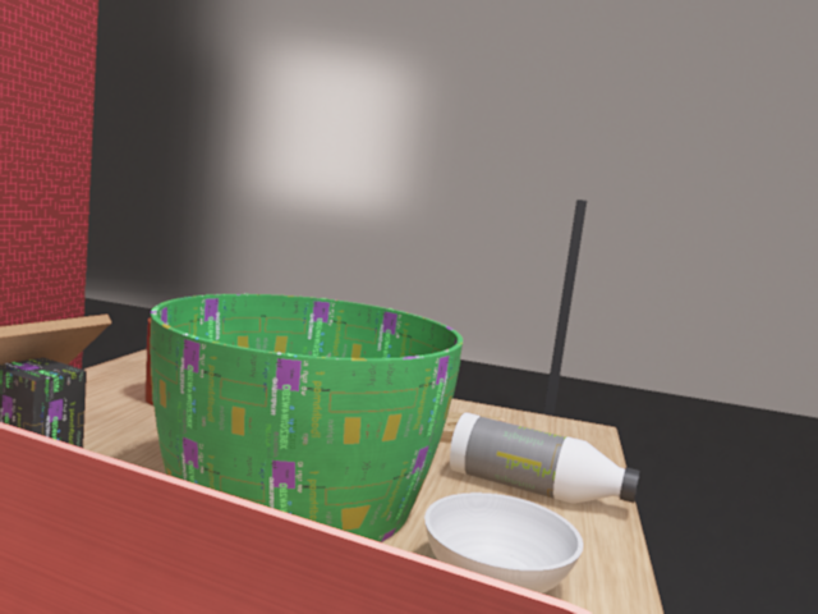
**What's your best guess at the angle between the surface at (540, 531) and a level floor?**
63°

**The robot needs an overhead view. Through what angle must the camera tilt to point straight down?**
81°

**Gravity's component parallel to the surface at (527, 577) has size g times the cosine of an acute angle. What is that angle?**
15°

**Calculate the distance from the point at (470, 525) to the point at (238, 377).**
22.0 cm

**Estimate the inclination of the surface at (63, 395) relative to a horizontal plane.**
90°

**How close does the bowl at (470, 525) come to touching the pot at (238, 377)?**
2.1 cm

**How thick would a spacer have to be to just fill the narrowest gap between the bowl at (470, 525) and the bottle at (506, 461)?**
9.4 cm

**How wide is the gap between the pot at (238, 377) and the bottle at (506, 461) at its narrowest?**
4.6 cm

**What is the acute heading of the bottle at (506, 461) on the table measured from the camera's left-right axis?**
24°

